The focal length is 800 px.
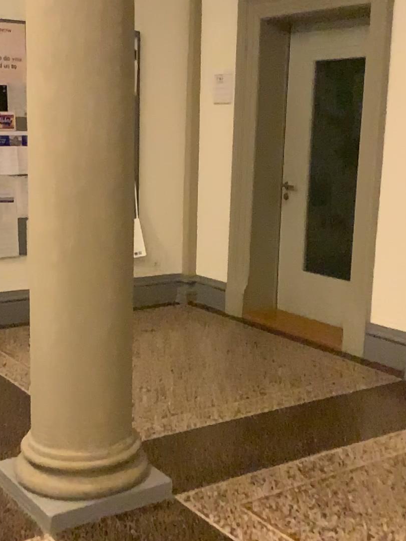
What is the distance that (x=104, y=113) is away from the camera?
2813mm

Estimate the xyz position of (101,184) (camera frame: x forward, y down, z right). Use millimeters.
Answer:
(2846, -306, -365)

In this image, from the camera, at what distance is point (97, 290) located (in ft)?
9.58

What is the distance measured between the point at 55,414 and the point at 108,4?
4.87 ft

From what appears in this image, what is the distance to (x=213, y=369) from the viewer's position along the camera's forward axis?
4664 millimetres

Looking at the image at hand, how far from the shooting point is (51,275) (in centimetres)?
285

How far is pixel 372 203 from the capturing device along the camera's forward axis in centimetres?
491

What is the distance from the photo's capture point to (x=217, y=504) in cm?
306

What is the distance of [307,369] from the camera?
188 inches

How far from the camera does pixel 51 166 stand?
9.17 feet

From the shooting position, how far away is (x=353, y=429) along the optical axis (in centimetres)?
386

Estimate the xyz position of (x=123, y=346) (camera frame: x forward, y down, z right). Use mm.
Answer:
(3112, 297, -310)

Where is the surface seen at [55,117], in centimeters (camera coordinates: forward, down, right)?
(275, -53, -51)

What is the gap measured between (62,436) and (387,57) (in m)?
3.02
